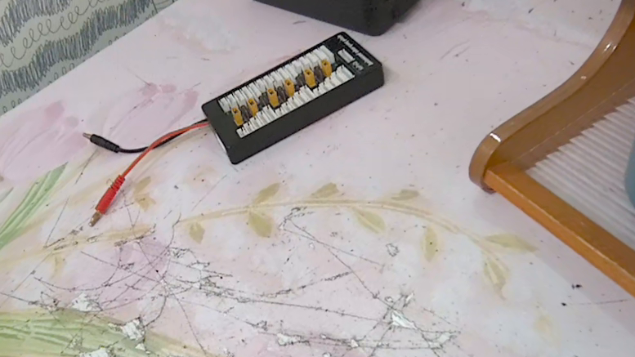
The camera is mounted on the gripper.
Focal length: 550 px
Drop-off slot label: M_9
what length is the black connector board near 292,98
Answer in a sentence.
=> I'd guess 14.1 centimeters.
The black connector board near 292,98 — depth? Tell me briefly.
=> About 44.8 centimeters.
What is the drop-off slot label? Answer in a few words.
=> M_9
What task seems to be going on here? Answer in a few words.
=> Unclear; items just resting on a table
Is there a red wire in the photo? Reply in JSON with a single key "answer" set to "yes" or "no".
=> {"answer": "yes"}
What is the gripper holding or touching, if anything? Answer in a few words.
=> Nothing; no gripper is visible
